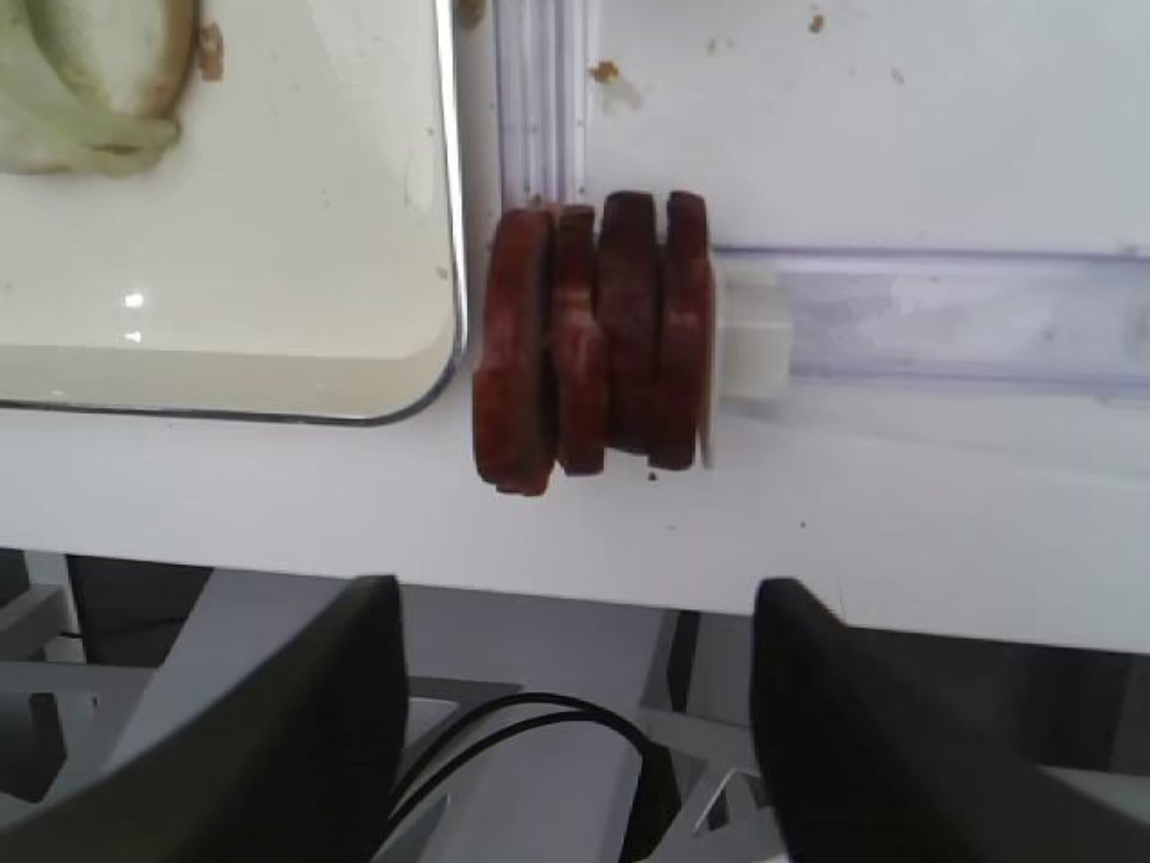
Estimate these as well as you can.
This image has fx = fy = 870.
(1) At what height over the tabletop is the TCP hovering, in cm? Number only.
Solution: 12.4
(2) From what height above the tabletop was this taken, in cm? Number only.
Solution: 22.5
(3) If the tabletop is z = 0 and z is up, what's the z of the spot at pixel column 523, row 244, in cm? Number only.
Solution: 5.8
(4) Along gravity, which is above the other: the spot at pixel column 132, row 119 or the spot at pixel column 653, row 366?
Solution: spot at pixel column 653, row 366
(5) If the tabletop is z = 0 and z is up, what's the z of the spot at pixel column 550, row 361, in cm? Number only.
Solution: 5.9
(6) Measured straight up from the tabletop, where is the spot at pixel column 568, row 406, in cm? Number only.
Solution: 5.9
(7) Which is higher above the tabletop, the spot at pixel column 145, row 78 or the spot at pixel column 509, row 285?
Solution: spot at pixel column 509, row 285
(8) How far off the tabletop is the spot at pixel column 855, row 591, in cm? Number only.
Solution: 0.0
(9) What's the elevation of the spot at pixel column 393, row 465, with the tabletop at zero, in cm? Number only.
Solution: 0.0
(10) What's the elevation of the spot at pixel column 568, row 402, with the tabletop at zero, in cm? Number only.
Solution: 6.0
